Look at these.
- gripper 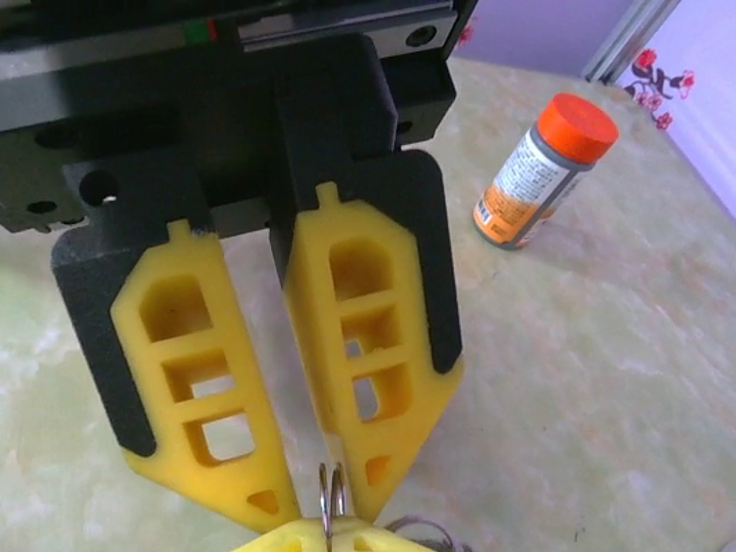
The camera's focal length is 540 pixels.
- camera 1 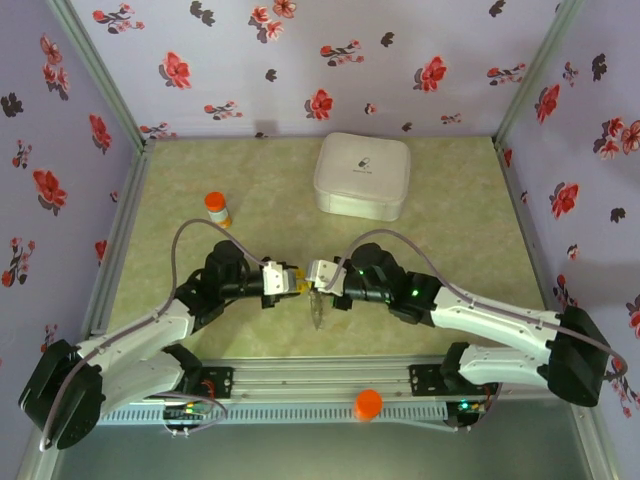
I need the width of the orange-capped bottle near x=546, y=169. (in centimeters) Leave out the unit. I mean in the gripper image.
5.2
